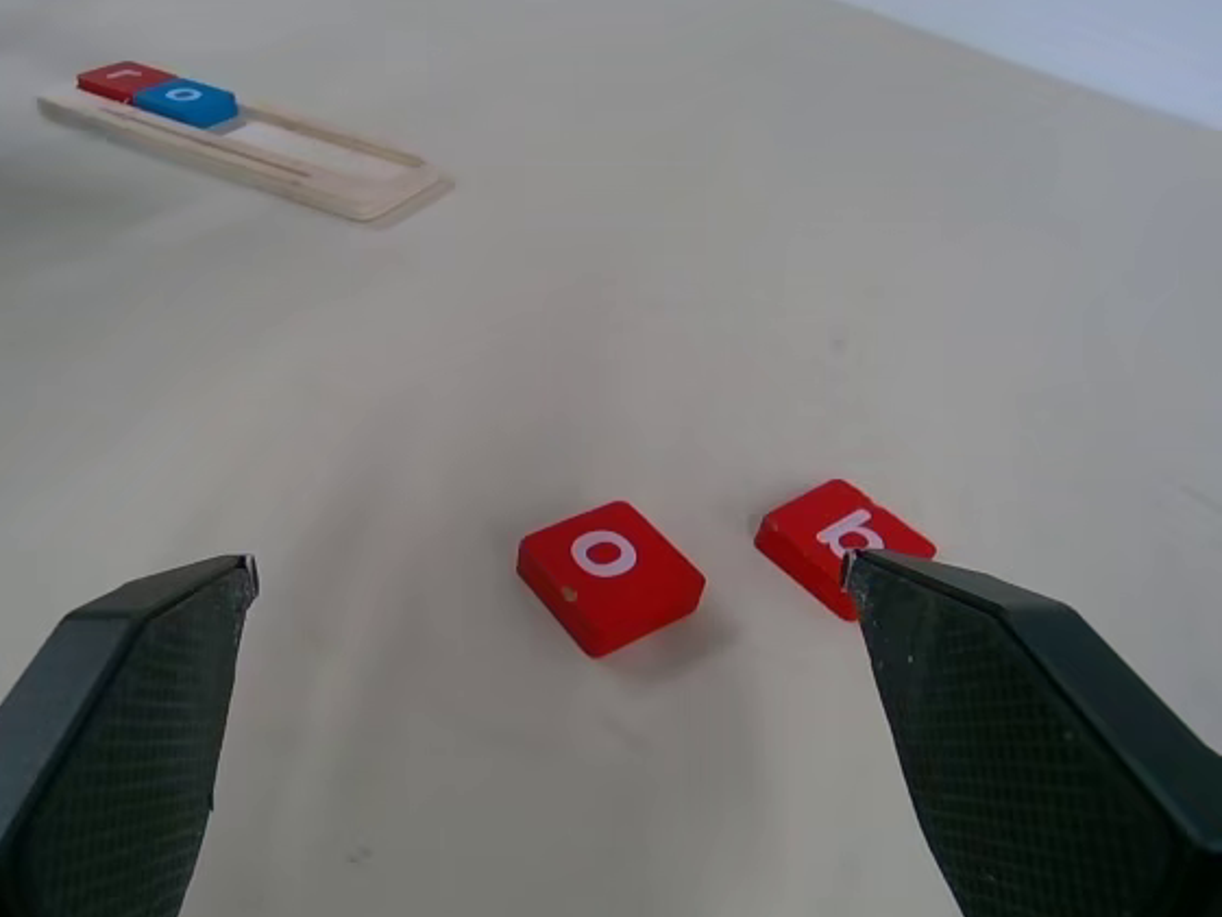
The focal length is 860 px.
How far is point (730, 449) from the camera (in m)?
0.24
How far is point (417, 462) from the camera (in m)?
0.22
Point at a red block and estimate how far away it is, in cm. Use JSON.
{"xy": [120, 83], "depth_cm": 36.0}
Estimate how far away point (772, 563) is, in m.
0.21
